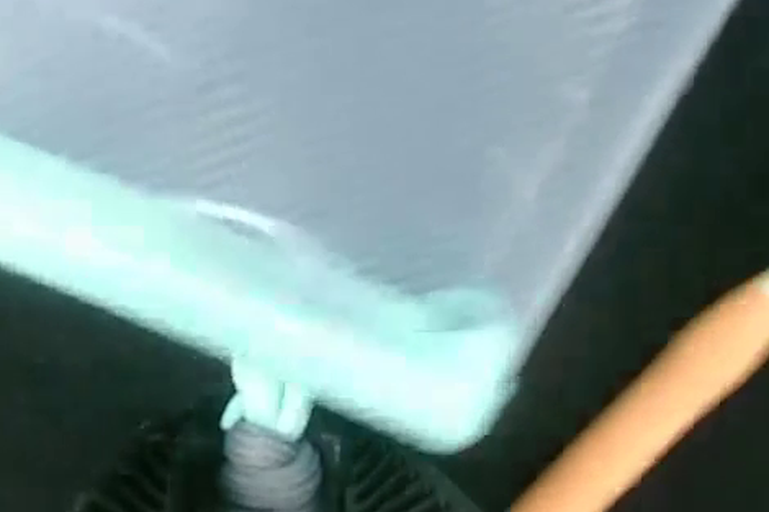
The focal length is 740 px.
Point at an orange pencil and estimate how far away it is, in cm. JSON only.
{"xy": [655, 413], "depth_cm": 12.2}
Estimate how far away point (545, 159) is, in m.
0.11
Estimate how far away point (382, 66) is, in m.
0.10
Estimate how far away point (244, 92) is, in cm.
10.7
